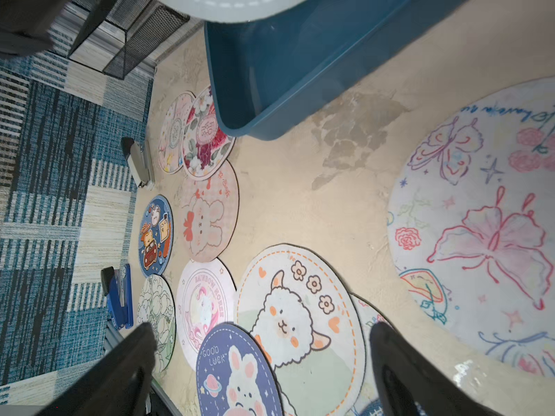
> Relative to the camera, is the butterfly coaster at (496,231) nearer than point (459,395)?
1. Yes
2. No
2
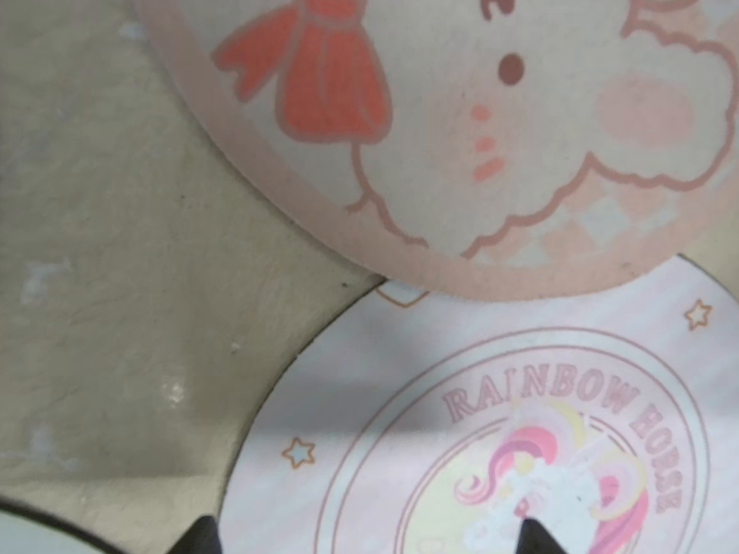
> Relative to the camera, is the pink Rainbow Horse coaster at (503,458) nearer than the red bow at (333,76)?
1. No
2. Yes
1
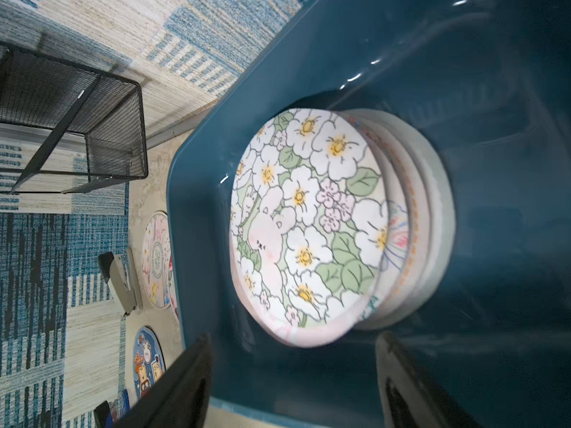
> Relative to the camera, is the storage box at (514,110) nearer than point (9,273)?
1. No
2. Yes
2
